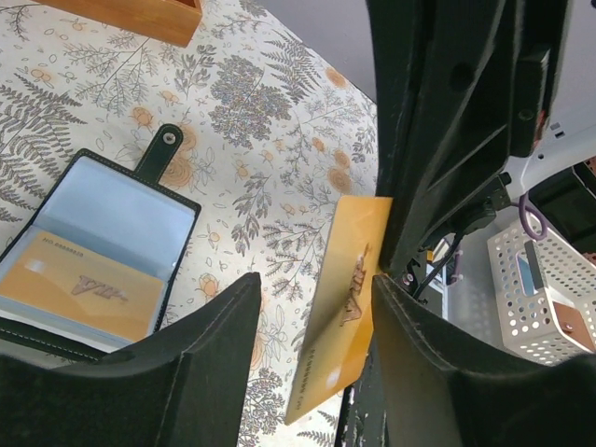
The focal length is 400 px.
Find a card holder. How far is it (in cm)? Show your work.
Location: (112, 223)
Edge pixels: (40, 205), (167, 303)
Apparent size = √((167 - 40)² + (303 - 205)²) = 160 px
Physical size ≈ 10.7 cm
Depth = focal length · physical size / apparent size = 400 · 10.7 / 160 = 26.8 cm
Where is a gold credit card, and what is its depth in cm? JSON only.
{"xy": [62, 279], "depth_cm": 24.8}
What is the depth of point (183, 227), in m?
0.33
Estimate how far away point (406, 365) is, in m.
0.09
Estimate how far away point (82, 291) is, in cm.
25.1
